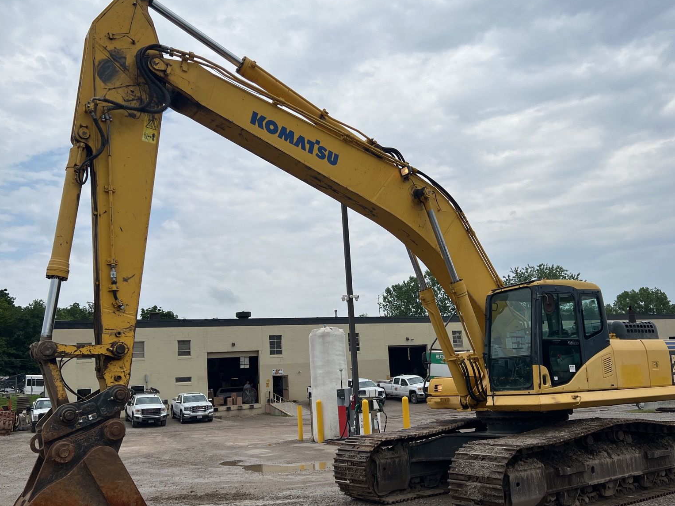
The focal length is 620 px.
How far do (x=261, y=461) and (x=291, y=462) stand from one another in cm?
91

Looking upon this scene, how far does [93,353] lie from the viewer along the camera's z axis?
6.10 meters

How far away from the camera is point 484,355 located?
28.9 ft

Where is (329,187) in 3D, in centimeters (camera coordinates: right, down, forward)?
(-11, -89, 846)

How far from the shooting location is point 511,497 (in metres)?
7.09

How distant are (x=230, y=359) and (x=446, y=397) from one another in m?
43.6

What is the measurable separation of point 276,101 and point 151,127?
1.67 meters

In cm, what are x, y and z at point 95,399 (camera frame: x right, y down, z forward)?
(-227, 137, 583)

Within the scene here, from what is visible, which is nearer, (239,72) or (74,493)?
(74,493)

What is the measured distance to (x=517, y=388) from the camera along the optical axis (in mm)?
8284

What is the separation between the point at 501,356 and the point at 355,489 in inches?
112

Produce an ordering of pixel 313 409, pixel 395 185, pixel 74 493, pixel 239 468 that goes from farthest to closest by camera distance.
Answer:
pixel 313 409, pixel 239 468, pixel 395 185, pixel 74 493

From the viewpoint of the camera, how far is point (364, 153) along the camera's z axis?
28.3 feet

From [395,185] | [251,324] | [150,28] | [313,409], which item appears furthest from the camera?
[251,324]

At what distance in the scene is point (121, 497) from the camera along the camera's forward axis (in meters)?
5.55

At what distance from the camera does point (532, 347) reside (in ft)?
26.9

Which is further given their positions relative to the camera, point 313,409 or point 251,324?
point 251,324

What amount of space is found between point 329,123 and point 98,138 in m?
2.97

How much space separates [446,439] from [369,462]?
1.48 m

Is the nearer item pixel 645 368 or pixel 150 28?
pixel 150 28

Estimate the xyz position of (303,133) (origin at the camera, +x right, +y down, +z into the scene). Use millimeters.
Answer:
(-433, -1550, 8147)

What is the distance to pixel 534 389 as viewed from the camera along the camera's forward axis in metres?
8.05

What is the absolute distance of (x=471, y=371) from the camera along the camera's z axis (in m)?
9.02
